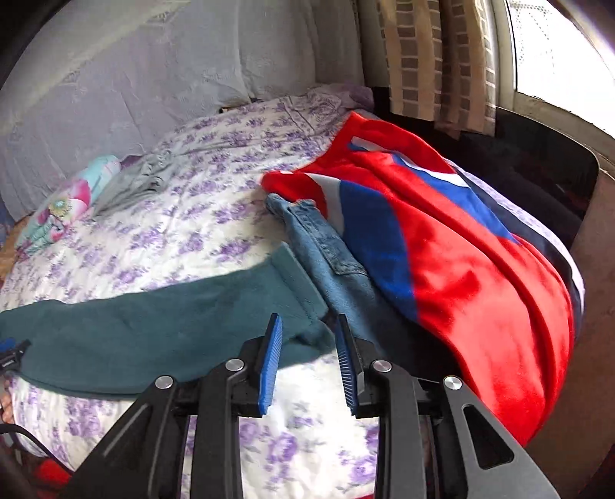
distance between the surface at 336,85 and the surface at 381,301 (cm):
79
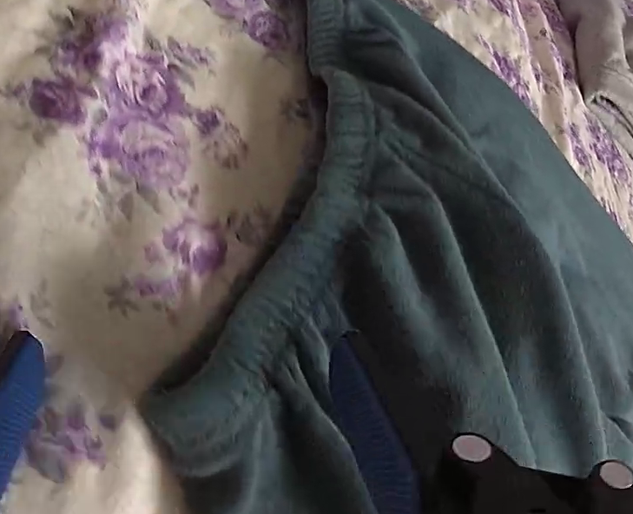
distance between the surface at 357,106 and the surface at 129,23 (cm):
9
